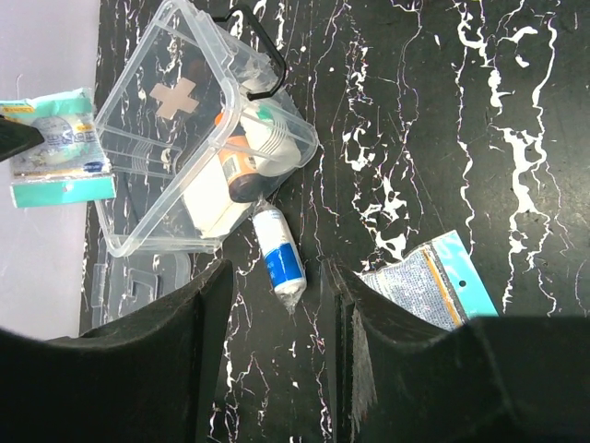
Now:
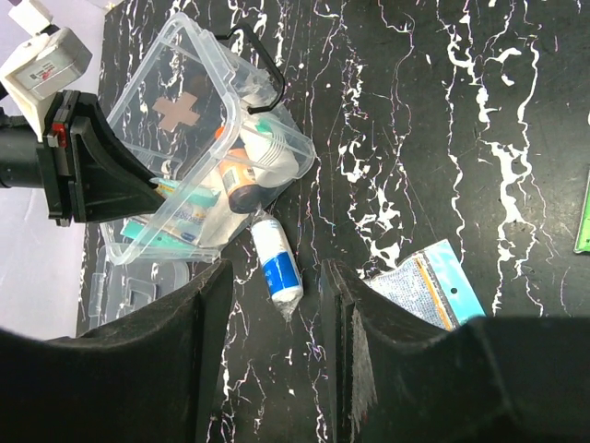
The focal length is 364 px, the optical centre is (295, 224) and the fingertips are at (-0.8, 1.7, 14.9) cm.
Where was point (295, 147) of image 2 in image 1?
[297, 134]
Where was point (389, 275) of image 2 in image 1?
[395, 267]
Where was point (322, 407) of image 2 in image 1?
[326, 400]
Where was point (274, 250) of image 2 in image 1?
[276, 241]
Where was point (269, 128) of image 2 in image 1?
[270, 115]
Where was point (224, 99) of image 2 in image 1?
[222, 84]
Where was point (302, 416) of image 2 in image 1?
[306, 409]
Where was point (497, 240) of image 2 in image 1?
[508, 231]
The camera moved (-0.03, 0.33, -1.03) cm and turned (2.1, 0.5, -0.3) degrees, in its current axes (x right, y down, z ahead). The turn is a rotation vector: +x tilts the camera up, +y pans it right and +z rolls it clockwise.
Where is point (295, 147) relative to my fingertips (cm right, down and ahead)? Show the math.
Same point in image 1: (297, 134)
Lens distortion: small
Without the rotation = (297, 134) rotated by (-2.1, -0.5, 0.3) degrees = (294, 148)
Parallax in x = 294 - 295 = -1 px, too small to triangulate
Depth ≈ 34.6 cm
Right of the camera = (x - centre x) * depth / focal length = (295 - 295) * 34.6 / 364 = 0.0 cm
Down from the camera = (y - centre y) * depth / focal length = (147 - 224) * 34.6 / 364 = -7.3 cm
Offset = (right, down, depth) - fingertips = (0.0, -7.3, 34.6) - (-0.8, 1.7, 14.9) = (0.8, -9.0, 19.7) cm
If I closed now, would that point be between the fingertips? no
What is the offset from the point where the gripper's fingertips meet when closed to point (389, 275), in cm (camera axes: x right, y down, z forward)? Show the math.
Same point in image 1: (395, 267)
Lens distortion: small
Without the rotation = (395, 267) rotated by (-2.1, -0.5, 0.3) degrees = (392, 281)
Parallax in y = 281 - 275 = 6 px, too small to triangulate
Depth ≈ 30.5 cm
Right of the camera = (x - centre x) * depth / focal length = (389 - 295) * 30.5 / 364 = 7.9 cm
Down from the camera = (y - centre y) * depth / focal length = (275 - 224) * 30.5 / 364 = 4.3 cm
Offset = (right, down, depth) - fingertips = (7.9, 4.3, 30.5) - (-0.8, 1.7, 14.9) = (8.7, 2.6, 15.6) cm
If I closed now, would that point be between the fingertips? no
